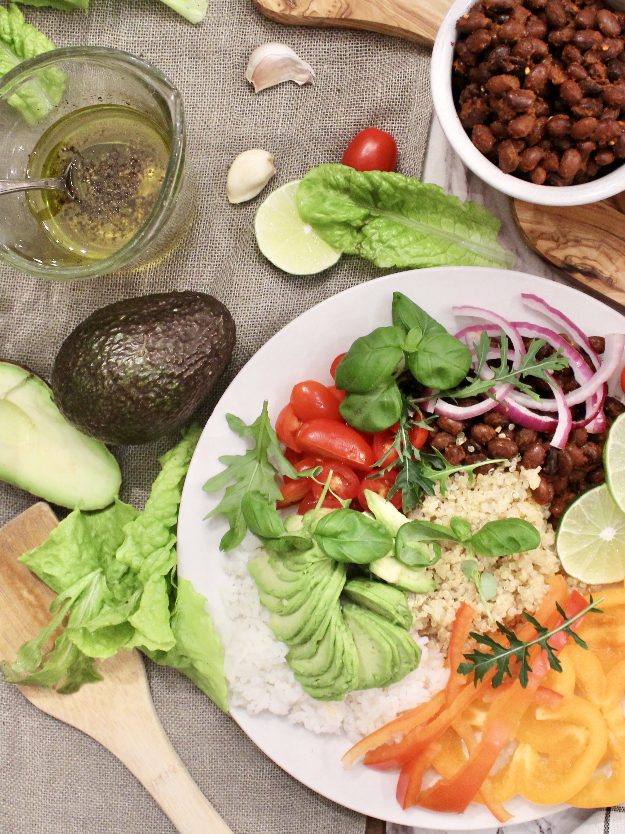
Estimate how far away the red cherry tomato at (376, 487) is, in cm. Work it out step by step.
Endpoints: (357, 496), (400, 496)
True size ~ 2.1 cm
Size in the image = 400 - 357 = 43 px
Focal length ~ 1270 px
Depth = focal length * true size / size in the image = 1270 * 2.1 / 43 = 62.0 cm
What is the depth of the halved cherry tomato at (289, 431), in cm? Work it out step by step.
Endpoints: (289, 404), (289, 448)
True size ~ 2.1 cm
Size in the image = 448 - 404 = 44 px
Depth = focal length * true size / size in the image = 1270 * 2.1 / 44 = 60.6 cm
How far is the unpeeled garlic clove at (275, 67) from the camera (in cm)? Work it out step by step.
Endpoints: (245, 73), (314, 73)
True size ~ 3.4 cm
Size in the image = 314 - 245 = 69 px
Depth = focal length * true size / size in the image = 1270 * 3.4 / 69 = 62.6 cm
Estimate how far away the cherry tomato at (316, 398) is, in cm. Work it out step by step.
Endpoints: (290, 399), (341, 399)
True size ~ 2.4 cm
Size in the image = 341 - 290 = 51 px
Depth = focal length * true size / size in the image = 1270 * 2.4 / 51 = 59.8 cm
